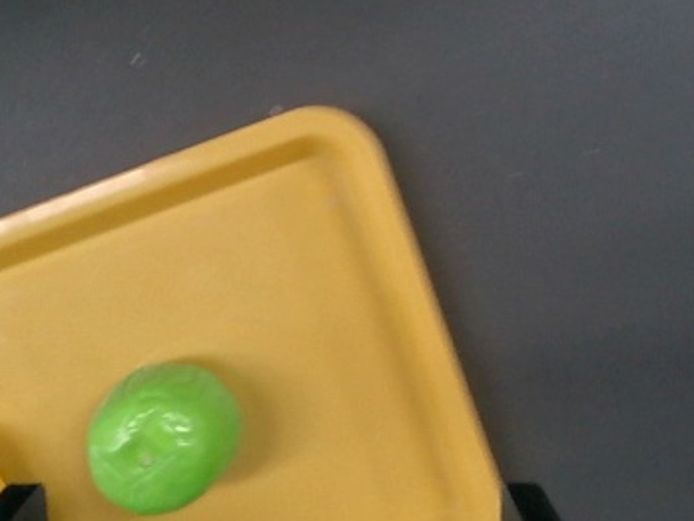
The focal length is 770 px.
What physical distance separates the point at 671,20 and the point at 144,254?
1.033 feet

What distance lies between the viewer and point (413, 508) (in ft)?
1.450

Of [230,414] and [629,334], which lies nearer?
[230,414]

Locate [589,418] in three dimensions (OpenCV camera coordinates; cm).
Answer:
(13.5, 8.8, 44.1)

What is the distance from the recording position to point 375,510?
1.449ft

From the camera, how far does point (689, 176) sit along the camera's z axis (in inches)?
16.91

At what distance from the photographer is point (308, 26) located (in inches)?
16.38

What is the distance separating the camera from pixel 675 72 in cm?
42.4

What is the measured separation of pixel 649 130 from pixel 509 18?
9.8cm

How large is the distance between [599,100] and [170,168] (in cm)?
23.4

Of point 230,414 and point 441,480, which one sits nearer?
point 230,414

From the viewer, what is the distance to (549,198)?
1.406ft

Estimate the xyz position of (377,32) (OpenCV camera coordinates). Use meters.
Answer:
(0.017, -0.124, 0.417)

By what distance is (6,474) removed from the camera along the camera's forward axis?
1.426 feet

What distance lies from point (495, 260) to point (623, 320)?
79mm

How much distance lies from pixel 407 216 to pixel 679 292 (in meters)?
0.156

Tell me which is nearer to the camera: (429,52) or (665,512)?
(429,52)

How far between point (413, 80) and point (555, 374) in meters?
0.181

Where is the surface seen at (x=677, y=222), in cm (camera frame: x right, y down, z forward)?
(18.1, -2.1, 43.2)

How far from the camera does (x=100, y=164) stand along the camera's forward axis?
0.420m

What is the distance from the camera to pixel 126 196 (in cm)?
39.5
